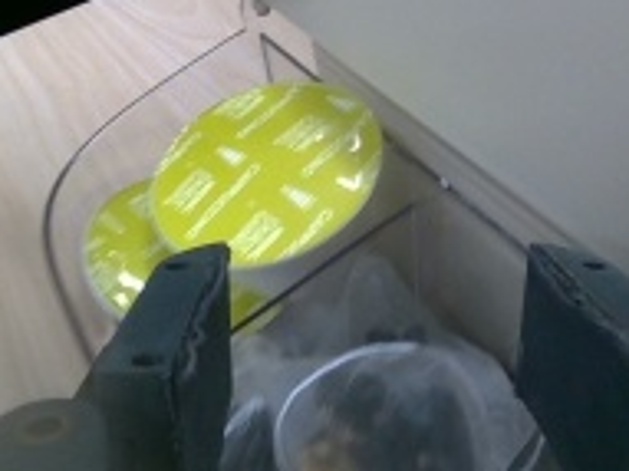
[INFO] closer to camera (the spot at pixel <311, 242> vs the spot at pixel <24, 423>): spot at pixel <24, 423>
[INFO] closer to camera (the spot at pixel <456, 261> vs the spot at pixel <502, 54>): spot at pixel <502, 54>
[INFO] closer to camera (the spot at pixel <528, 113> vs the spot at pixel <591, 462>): spot at pixel <591, 462>
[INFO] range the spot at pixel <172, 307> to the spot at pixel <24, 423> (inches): 0.9
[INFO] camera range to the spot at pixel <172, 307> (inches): 3.4
